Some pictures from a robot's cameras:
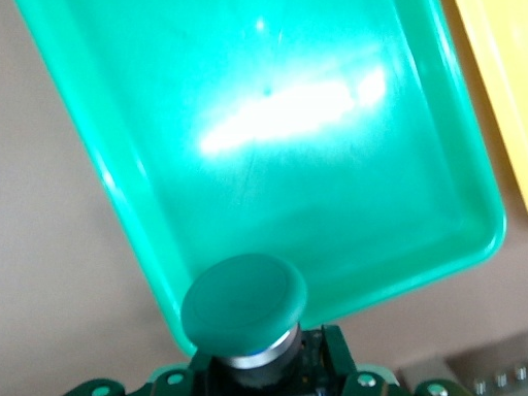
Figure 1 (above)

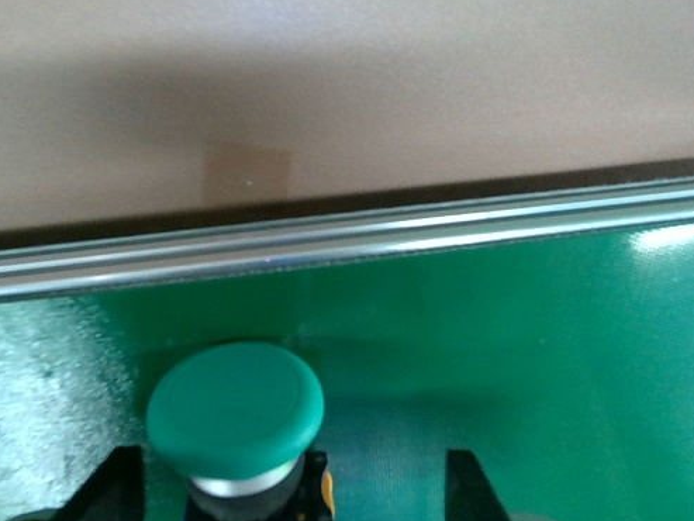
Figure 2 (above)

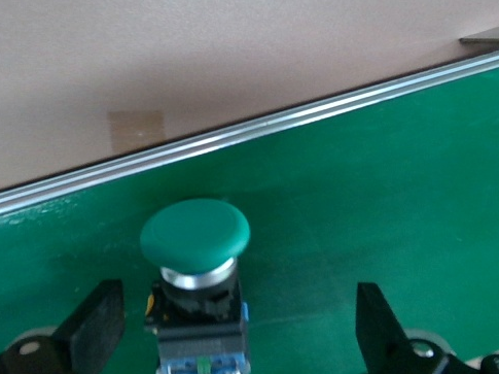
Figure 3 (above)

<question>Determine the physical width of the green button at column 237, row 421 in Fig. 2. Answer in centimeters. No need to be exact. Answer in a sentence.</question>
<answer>The real width of the green button at column 237, row 421 in Fig. 2 is roughly 4 cm.</answer>
